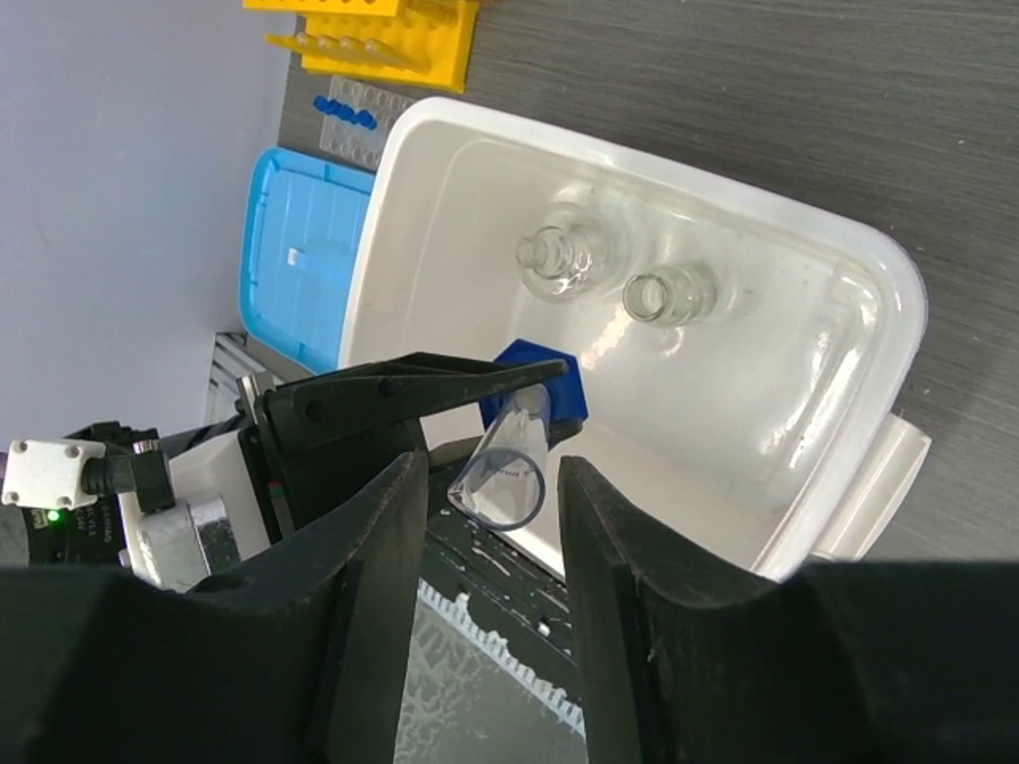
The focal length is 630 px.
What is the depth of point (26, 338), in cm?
71.4
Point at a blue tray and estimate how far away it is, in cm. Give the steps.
Location: (306, 202)
Endpoints: (278, 351), (317, 159)
Apparent size = √((317 - 278)² + (351 - 159)²) = 196 px
Physical size ≈ 24.4 cm
Depth = focal length × physical size / apparent size = 630 × 24.4 / 196 = 78.4 cm
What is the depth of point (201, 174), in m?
0.77
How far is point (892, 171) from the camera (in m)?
0.40
